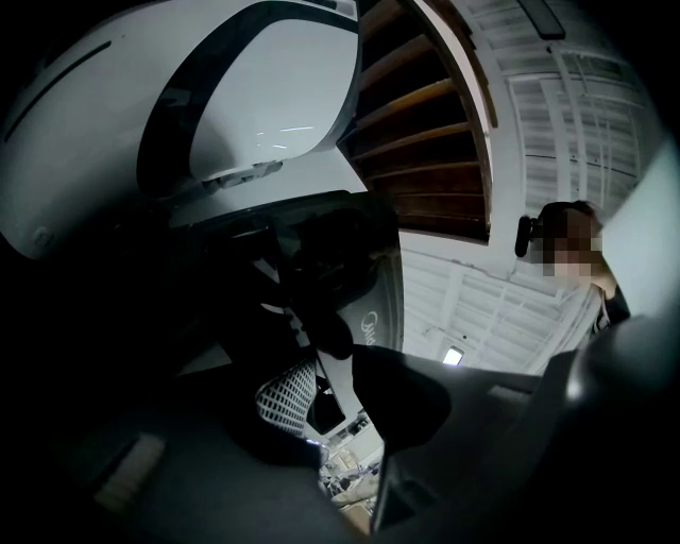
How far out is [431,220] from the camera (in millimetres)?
1634

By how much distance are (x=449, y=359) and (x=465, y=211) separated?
77.79 inches

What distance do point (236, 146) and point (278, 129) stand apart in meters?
0.086

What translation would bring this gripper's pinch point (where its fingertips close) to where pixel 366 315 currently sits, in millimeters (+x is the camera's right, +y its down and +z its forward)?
(16, -19, 9)

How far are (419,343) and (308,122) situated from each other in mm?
3403

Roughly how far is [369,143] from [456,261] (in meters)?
1.467

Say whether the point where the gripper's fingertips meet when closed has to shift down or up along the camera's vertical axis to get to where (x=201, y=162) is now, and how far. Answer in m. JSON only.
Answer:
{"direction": "up", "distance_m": 0.248}

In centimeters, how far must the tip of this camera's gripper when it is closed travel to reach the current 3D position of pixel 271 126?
35.7

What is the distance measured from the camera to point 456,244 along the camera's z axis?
1.389m

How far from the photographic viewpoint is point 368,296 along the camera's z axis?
0.385ft

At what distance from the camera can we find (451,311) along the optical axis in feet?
6.258

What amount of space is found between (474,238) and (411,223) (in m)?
0.802

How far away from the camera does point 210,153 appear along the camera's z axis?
0.201 meters

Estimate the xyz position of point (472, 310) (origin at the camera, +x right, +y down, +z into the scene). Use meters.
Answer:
(1.751, 0.518, 1.651)

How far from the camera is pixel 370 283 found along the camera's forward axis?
4.60 inches

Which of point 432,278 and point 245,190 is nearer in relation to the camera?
point 245,190

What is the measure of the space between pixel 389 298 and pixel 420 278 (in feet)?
8.032

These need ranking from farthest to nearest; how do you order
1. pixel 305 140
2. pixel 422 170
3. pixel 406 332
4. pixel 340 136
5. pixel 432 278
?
1. pixel 406 332
2. pixel 432 278
3. pixel 422 170
4. pixel 340 136
5. pixel 305 140

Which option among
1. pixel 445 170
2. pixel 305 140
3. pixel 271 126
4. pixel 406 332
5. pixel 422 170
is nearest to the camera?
pixel 271 126

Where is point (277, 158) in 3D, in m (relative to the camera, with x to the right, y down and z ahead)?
(-0.149, -0.293, 0.359)

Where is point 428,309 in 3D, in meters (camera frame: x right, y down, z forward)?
(1.468, 0.620, 2.269)

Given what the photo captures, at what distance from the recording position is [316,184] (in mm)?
1523

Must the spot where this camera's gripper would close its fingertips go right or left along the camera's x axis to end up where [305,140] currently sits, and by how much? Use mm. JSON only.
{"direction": "left", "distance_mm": 75}

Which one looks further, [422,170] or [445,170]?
[422,170]

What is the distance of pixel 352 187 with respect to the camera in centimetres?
172.3

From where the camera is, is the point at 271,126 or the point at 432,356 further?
the point at 432,356

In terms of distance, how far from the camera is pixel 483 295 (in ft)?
4.817
